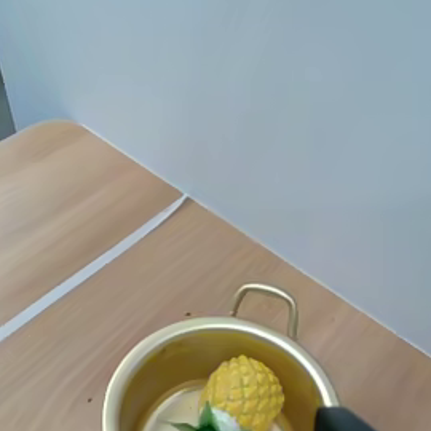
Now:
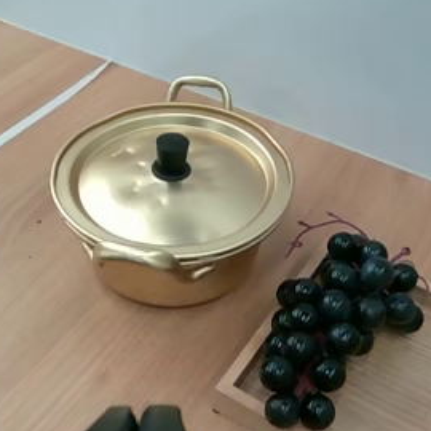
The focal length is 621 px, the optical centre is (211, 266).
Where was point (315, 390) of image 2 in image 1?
out of view
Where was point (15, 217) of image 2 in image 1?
[66, 391]
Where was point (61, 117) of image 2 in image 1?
[128, 264]
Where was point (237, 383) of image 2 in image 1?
out of view
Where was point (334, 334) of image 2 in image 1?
out of view
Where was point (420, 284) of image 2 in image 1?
out of view
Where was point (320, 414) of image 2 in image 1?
out of view
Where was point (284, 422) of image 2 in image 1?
out of view
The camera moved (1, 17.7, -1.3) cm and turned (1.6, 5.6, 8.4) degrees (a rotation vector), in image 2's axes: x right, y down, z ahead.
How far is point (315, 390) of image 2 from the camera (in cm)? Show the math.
In image 1: out of view, so can't triangulate
Depth ≈ 35.9 cm
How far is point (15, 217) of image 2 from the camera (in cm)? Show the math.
In image 1: (66, 391)
Lens distortion: small
Without the rotation = (66, 391) rotated by (-1.6, -5.6, -8.4) degrees = (21, 438)
Shift in y = 438 − 217 = 221 px
Pixels from centre = 438 − 266 = 172 px
Depth = (focal length × move down − pixels from centre × move ahead) / shift = (621 × 17.7 − 172 × (-1.3)) / 221 = (10991.7 − (-223.6)) / 221 = 11215.3 / 221 = 50.7 cm
